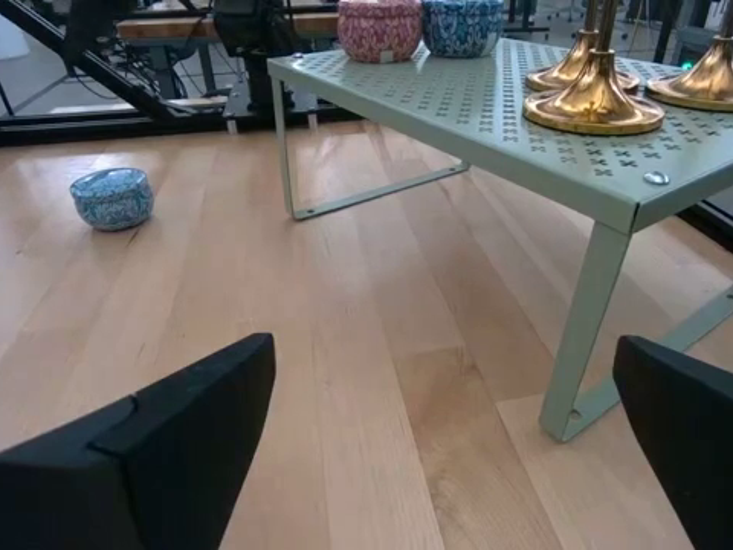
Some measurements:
Along the optical axis, what's the offset from the spot at (720, 459) to the spot at (222, 176)? I need it in cm. Leave out the unit. 47.9
Where along the depth axis is the spot at (92, 69), counting from the camera? I need it in cm. Leave out the unit. 63.8
Tell me the distance between the camera and the spot at (168, 220). I need it in cm. Leave out the unit. 46.8
Is the gap between the camera and the spot at (399, 257) smaller than 30cm? Yes or no? no
Along the viewing direction, how far away is the spot at (729, 239)? I need it in cm. Leave out the unit. 39.9
